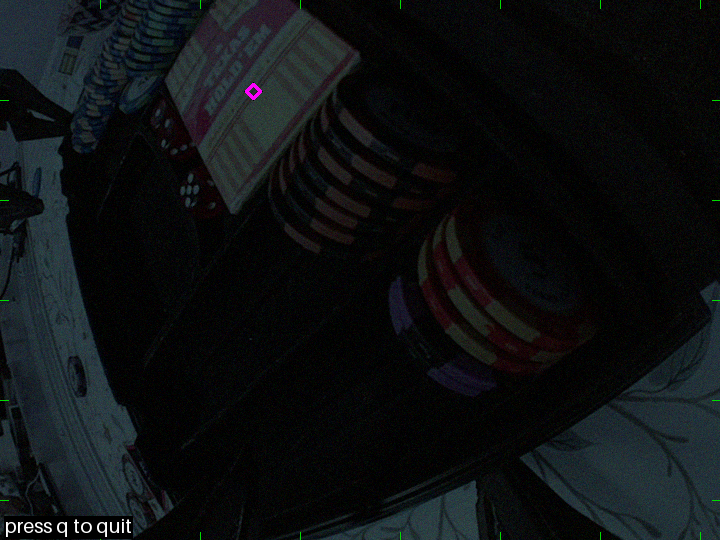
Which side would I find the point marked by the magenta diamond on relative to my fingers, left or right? Left
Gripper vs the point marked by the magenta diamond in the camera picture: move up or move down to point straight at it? Up
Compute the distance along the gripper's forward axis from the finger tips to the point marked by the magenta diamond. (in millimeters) 66 millimeters
